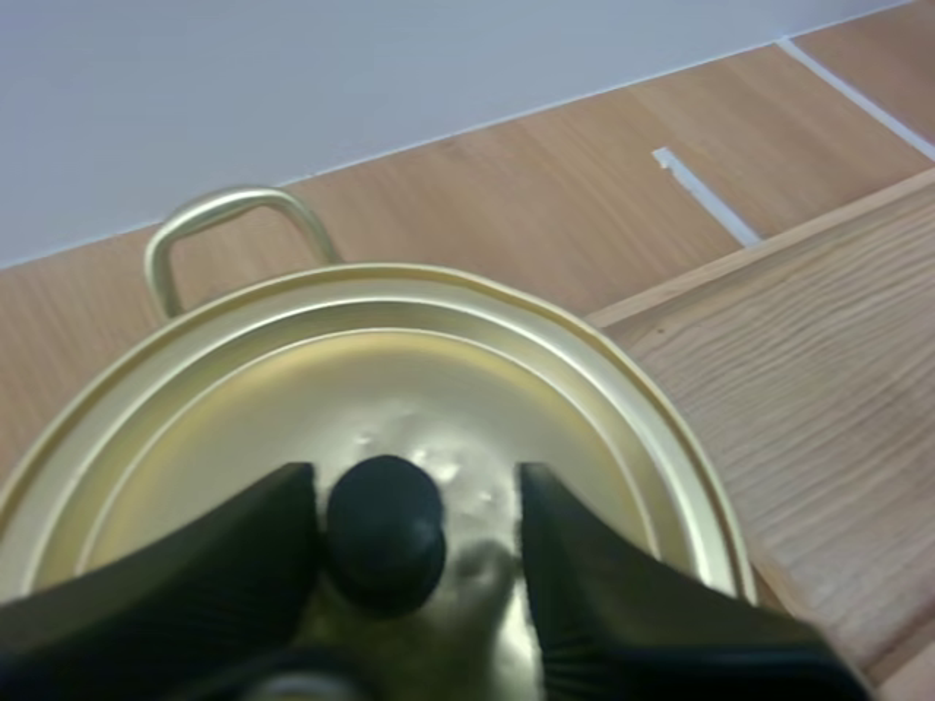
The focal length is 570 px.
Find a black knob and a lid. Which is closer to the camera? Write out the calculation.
Black knob: pixel (384, 536), depth ≈ 10.6 cm
Lid: pixel (336, 365), depth ≈ 14.9 cm
Compare the depths: 10.6 < 14.9
Answer: black knob
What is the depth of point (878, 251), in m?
0.282
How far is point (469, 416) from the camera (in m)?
0.148
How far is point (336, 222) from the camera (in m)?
0.262
